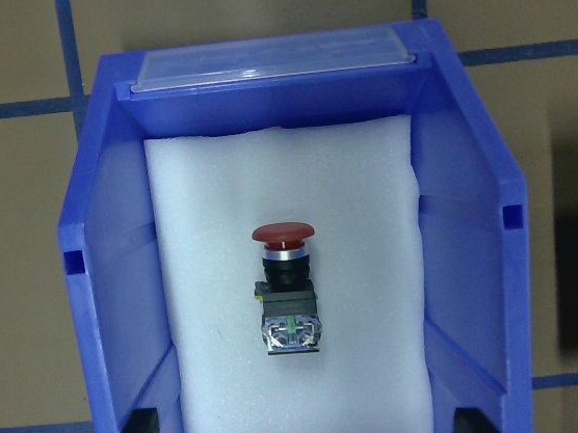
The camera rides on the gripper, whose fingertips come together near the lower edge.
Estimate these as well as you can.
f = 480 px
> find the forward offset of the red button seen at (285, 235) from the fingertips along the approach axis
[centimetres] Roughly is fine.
That'd be 13 centimetres.
